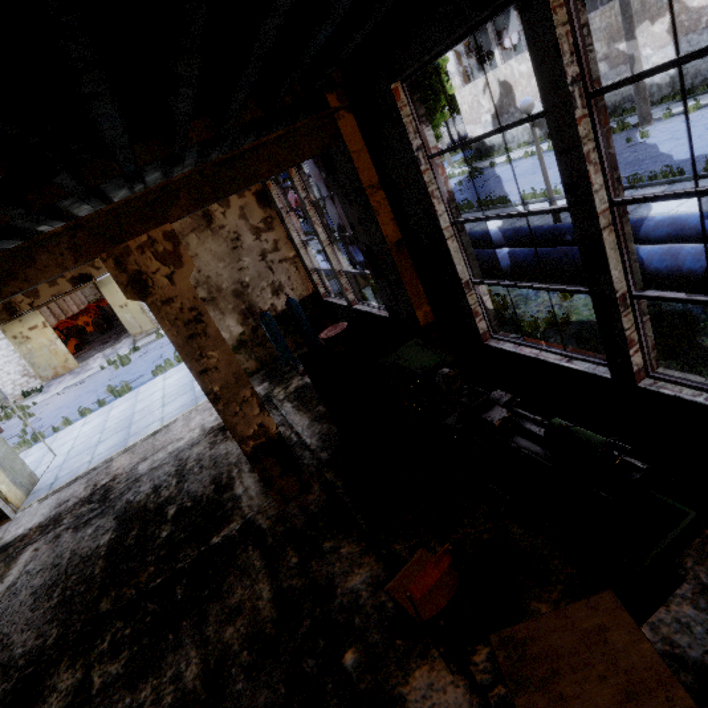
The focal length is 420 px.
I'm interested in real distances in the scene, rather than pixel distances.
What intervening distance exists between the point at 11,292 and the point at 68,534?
5682mm

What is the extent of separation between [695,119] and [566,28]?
18.3 metres

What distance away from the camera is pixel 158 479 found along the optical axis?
839 cm

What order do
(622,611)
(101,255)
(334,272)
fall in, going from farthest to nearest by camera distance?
(334,272) > (101,255) > (622,611)

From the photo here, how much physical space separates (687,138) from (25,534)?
21.3 m

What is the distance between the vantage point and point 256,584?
16.4 feet

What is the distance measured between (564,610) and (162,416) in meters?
11.4

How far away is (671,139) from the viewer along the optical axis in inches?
572

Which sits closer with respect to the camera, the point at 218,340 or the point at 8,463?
the point at 218,340

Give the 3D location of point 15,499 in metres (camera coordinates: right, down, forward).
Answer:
(-8.05, 3.40, 10.11)

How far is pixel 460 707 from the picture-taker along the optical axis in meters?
3.18

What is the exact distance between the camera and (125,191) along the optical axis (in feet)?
19.5

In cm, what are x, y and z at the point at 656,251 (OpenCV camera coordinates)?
(376, -130, 527)

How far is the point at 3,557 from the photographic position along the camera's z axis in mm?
8299

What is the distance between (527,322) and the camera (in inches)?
290

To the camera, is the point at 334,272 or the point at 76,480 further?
the point at 76,480

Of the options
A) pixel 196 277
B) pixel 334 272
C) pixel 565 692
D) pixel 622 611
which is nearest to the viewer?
pixel 565 692

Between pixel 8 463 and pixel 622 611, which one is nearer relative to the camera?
pixel 622 611

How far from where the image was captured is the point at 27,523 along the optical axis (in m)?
9.24

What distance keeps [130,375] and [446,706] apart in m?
18.6

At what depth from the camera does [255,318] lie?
1093cm

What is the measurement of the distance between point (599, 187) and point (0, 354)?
101 feet

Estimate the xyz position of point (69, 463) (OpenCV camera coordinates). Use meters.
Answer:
(-7.89, 2.98, 11.79)
